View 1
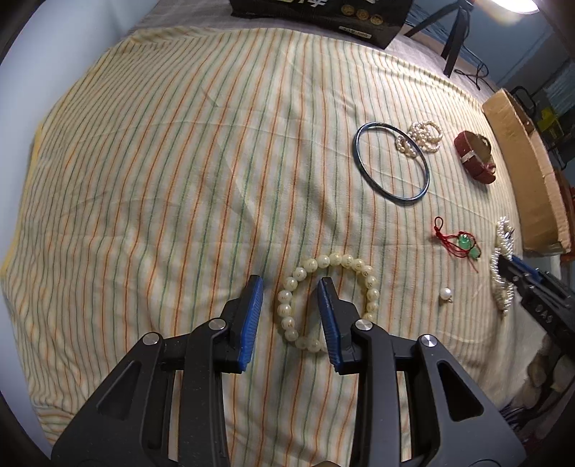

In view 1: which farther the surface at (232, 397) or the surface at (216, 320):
the surface at (232, 397)
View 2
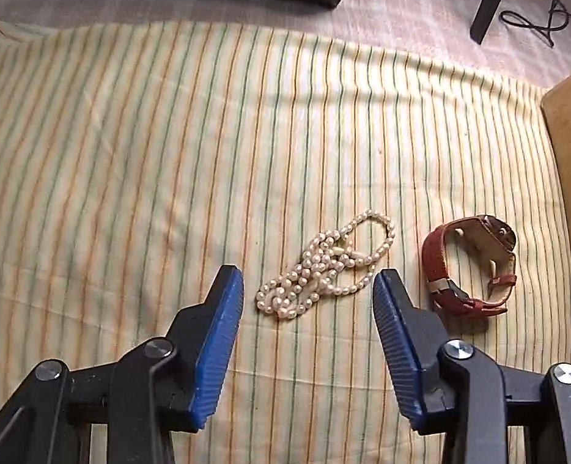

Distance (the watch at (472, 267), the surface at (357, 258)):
76 mm
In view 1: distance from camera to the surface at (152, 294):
104 mm
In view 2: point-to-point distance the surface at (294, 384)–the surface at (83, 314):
102 mm
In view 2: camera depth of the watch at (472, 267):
204 mm
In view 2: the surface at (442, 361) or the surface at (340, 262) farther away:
the surface at (340, 262)
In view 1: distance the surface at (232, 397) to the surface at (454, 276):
180 mm
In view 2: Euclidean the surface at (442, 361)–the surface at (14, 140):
211 mm
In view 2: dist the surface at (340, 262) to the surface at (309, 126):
77 mm
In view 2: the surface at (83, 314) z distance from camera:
152 mm
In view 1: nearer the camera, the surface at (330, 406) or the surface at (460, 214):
the surface at (330, 406)
